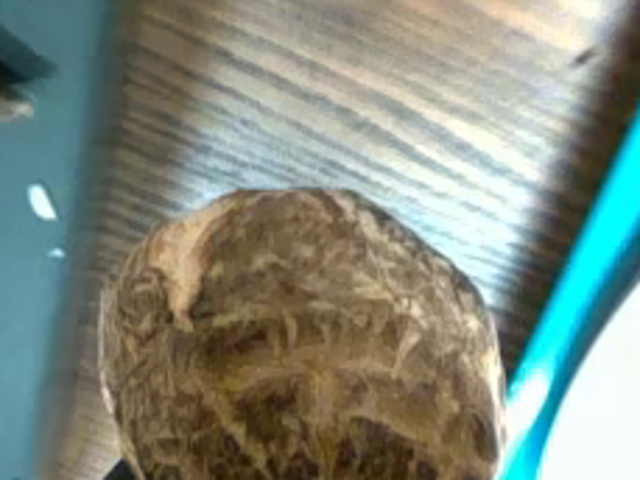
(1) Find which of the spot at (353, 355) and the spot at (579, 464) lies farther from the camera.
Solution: the spot at (579, 464)
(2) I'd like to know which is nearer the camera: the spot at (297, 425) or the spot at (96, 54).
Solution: the spot at (297, 425)
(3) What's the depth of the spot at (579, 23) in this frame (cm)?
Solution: about 13.6 cm
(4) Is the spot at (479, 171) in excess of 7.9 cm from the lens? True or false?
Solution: true
